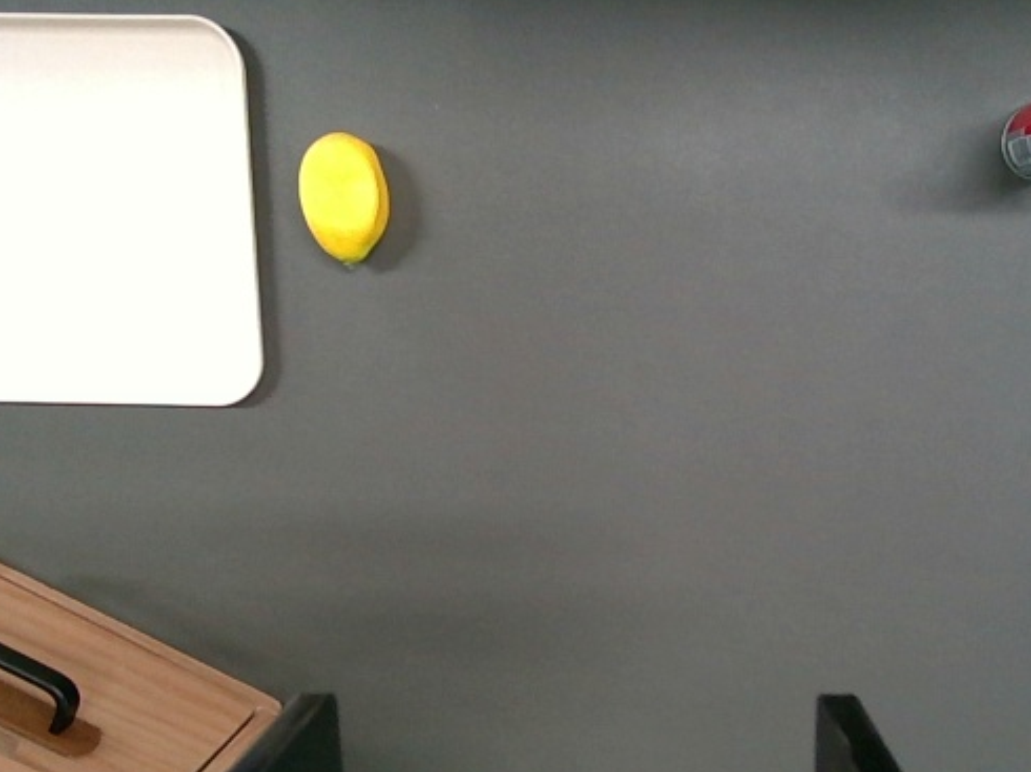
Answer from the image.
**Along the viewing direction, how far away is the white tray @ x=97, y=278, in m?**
0.589 m

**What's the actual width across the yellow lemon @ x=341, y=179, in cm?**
5.8 cm

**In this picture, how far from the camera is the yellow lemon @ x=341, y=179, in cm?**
53.8 cm

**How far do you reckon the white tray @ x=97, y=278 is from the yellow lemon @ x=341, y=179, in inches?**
8.3 in

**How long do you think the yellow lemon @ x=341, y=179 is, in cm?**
8.4 cm

